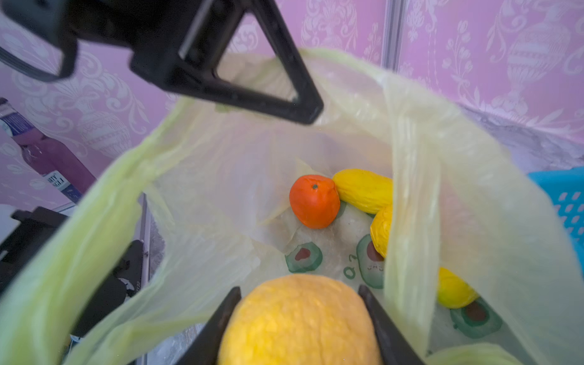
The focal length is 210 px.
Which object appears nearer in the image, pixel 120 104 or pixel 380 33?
pixel 120 104

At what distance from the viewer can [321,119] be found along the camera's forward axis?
12.7 centimetres

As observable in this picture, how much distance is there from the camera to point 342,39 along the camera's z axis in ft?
1.83

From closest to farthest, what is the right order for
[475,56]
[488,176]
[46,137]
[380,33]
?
[488,176] < [46,137] < [475,56] < [380,33]

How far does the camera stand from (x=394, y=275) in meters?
0.09

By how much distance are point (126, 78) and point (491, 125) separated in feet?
2.42

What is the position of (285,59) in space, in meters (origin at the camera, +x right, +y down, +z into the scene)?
(-0.003, -0.058, 0.106)

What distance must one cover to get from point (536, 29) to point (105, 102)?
81.7 centimetres

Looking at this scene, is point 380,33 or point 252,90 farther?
point 380,33

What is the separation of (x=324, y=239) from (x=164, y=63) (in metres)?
0.28

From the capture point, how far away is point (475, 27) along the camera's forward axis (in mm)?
439

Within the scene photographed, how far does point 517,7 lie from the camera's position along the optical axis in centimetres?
37.3

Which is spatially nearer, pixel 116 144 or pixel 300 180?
pixel 300 180

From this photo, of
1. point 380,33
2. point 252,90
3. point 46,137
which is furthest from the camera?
point 380,33

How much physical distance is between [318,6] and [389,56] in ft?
0.91

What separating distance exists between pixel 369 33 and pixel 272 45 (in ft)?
2.06

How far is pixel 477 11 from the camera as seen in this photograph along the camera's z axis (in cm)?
42.6

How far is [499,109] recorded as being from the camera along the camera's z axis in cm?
45.6

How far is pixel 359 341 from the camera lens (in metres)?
0.06

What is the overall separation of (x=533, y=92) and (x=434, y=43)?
9.31 inches

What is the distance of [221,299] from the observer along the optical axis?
19.5 cm

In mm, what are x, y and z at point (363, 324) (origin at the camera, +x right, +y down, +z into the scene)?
(23, 42, 68)

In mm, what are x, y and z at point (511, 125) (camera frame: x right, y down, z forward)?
(440, -108, 412)
